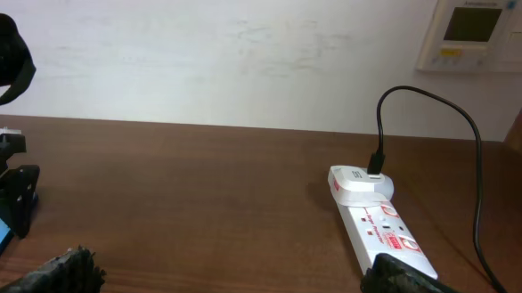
1. In gripper-forward terms, how far away is the white adapter @ x=362, y=192 from the tips (m)?
0.226 m or so.
2. Is the white adapter @ x=362, y=192 left or right of the robot hand?
right
